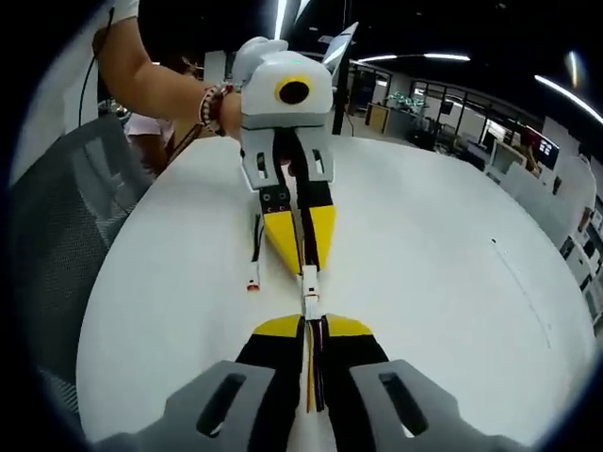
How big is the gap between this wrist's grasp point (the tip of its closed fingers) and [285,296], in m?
0.042

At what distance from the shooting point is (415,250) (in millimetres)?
211

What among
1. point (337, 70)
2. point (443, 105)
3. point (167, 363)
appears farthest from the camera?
point (443, 105)

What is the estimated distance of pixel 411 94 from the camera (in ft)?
14.111

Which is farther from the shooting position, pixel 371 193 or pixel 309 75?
pixel 371 193

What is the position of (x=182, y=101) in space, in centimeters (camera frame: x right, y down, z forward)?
(-17.3, -17.5, 19.0)

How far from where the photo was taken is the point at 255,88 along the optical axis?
4.78 inches

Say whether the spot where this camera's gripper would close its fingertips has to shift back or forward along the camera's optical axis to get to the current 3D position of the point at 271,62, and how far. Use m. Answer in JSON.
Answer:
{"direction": "back", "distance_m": 0.019}

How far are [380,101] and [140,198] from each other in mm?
6241

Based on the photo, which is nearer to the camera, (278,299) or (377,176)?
(278,299)

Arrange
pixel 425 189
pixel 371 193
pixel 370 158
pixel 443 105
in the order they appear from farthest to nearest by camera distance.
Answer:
pixel 443 105
pixel 370 158
pixel 425 189
pixel 371 193

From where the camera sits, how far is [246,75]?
0.400ft

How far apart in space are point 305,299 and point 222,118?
21.2cm

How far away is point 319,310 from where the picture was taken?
0.492 feet

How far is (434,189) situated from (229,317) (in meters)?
0.426

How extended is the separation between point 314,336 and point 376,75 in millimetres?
6454

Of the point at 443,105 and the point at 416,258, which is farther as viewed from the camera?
the point at 443,105

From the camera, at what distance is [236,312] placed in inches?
5.50

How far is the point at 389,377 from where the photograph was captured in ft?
0.162

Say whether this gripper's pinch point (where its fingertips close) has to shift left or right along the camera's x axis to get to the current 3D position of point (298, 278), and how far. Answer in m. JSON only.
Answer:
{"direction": "left", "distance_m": 0.020}

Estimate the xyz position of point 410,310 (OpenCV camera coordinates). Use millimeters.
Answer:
(91, 73, 152)

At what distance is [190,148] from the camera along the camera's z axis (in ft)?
1.403

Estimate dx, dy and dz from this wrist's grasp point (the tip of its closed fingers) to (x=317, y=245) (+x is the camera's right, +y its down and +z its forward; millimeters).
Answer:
(-5, -43, 22)

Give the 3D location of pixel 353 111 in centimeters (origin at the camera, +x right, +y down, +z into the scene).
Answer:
(129.3, -336.0, 489.5)

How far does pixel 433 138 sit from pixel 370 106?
1.679m

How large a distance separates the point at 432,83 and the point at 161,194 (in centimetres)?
642.1

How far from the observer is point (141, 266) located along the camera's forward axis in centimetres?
15.3
